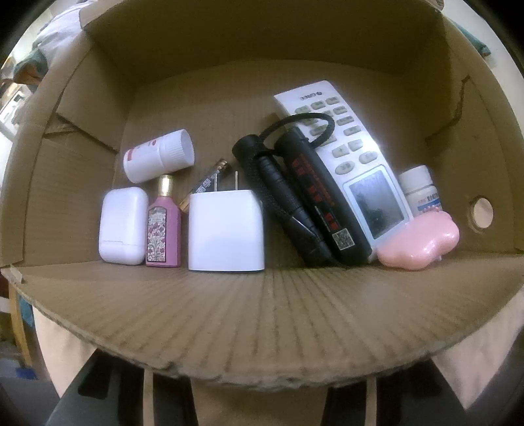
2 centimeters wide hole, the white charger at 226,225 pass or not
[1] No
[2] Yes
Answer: 1
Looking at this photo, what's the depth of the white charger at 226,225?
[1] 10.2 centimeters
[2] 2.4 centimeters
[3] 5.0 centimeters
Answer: 1
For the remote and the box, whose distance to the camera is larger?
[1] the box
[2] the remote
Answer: 1
